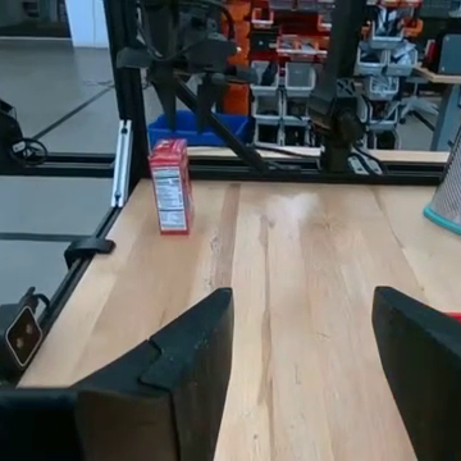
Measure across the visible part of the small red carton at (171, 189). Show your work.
Real size ≈ 13.2 cm
Endpoints: (166, 139), (176, 233)
Size in pixels = √((176 − 166)² + (233 − 139)²) = 95 px
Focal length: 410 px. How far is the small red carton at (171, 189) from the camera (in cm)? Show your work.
Distance from the camera = focal length × real size / size in pixels = 410 × 13.2 / 95 = 57.0 cm
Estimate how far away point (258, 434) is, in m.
0.340
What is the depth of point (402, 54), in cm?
216.4
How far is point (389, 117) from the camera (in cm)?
242.7
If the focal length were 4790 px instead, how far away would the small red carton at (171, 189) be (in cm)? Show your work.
Distance from the camera = focal length × real size / size in pixels = 4790 × 13.2 / 95 = 665.6 cm
